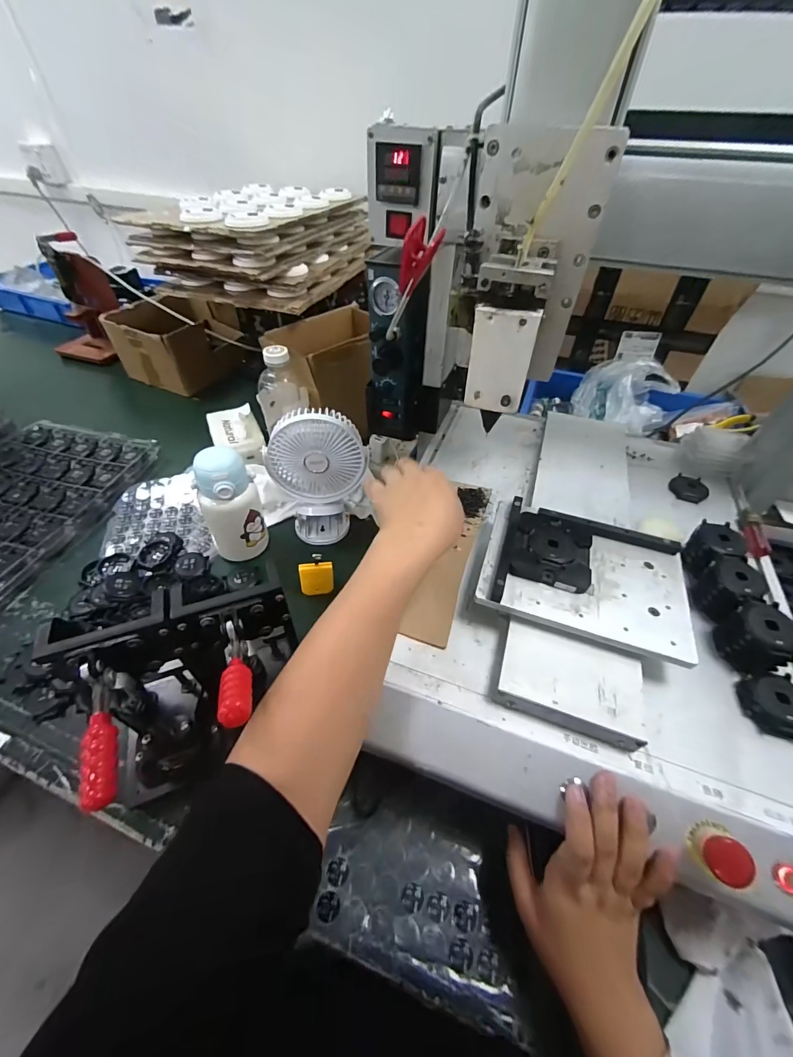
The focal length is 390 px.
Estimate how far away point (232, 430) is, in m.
0.75
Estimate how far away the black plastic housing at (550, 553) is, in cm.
41.3
